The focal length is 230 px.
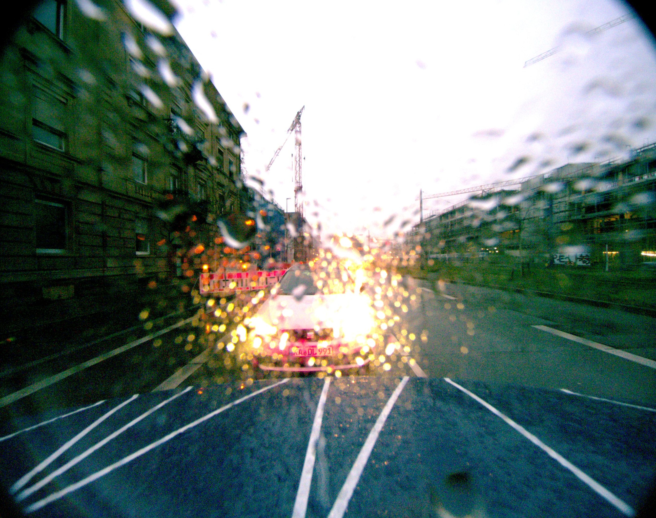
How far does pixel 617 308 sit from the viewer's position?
6093mm

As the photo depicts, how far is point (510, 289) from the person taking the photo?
9.92 metres

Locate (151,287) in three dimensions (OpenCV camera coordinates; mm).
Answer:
(-9248, 1332, 11976)

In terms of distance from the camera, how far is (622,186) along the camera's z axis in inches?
1402

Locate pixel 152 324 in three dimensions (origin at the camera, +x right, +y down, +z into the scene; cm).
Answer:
(-483, 172, 631)

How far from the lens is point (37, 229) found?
7.64 metres

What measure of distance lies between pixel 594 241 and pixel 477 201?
36743mm

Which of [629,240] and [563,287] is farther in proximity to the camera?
[629,240]

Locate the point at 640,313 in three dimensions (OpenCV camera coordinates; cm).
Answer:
(735, 122, 544)

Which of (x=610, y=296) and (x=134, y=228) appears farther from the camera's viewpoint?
(x=134, y=228)

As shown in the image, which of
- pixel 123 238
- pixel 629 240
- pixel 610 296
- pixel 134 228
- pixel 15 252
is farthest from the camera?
pixel 629 240

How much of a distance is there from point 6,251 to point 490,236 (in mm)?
80160

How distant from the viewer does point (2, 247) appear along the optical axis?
665 cm

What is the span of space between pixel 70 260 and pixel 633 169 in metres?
67.6

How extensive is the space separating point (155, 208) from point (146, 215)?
66cm

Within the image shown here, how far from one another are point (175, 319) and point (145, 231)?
7.60 metres

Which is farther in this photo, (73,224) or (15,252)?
(73,224)

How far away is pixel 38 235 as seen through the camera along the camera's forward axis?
7685 millimetres

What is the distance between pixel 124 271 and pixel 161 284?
7.17 ft

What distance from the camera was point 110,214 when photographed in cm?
979

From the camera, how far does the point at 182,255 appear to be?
1558cm

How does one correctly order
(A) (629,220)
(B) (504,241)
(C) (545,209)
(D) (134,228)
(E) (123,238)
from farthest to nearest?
(B) (504,241) → (C) (545,209) → (A) (629,220) → (D) (134,228) → (E) (123,238)

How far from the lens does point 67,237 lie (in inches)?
332
